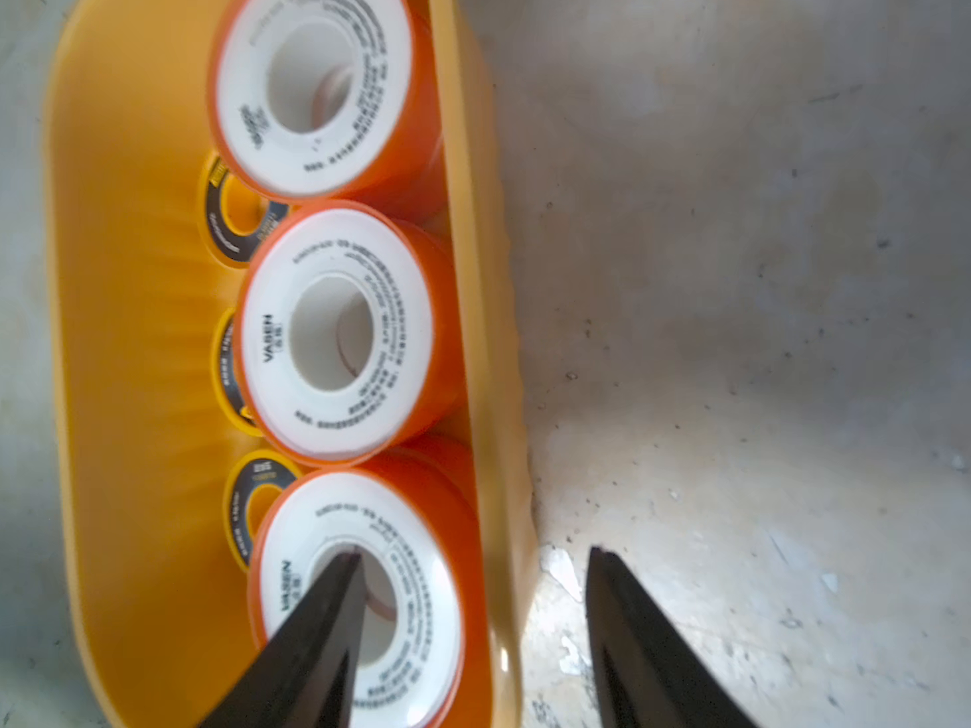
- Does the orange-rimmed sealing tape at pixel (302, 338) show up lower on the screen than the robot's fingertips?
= no
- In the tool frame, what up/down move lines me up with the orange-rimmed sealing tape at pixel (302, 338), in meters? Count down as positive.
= -0.024
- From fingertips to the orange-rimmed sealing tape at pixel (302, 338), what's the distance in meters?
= 0.078
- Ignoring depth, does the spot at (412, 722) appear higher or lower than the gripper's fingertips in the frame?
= lower
